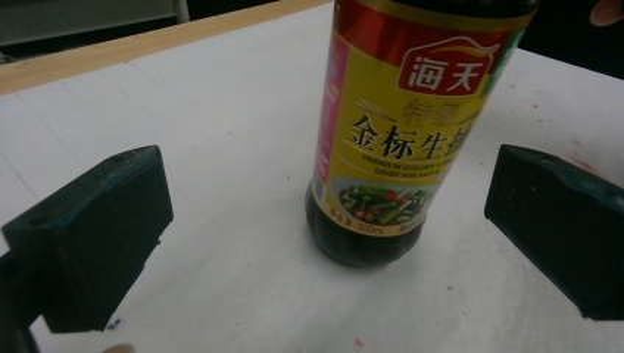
At what distance from the camera does point (15, 194) appear?
1) 5.3cm
2) 9.9cm
3) 34.2cm
4) 18.4cm
4) 18.4cm

Find the depth of point (2, 124).
1) 10.5cm
2) 22.1cm
2) 22.1cm

Depth of point (34, 181) from the viewer?
1) 28.7cm
2) 19.7cm
2) 19.7cm

